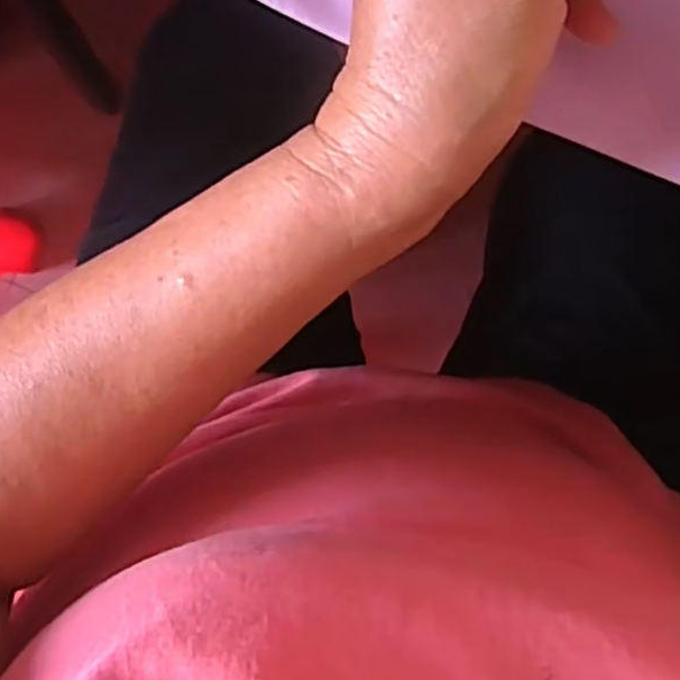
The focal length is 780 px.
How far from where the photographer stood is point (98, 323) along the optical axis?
0.230 metres

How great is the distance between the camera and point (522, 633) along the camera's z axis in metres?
0.211

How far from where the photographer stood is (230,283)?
219mm

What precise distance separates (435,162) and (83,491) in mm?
155

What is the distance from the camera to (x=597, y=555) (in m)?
0.266

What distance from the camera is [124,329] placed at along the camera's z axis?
0.228m

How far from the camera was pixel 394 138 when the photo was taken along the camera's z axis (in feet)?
0.656

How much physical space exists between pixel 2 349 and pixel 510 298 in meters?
0.333

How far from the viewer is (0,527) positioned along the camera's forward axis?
0.247m

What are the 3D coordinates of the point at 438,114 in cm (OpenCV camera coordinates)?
(2.5, -5.9, 19.5)

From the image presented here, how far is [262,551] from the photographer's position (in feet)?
0.729

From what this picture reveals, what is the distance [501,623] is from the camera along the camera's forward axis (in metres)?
0.212

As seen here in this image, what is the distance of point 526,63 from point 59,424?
17.0cm

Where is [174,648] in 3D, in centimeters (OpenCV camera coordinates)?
(-4.0, 7.2, 19.0)

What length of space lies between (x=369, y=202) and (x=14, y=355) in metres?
0.118

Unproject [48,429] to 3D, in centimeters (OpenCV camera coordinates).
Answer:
(-8.9, 2.6, 23.6)
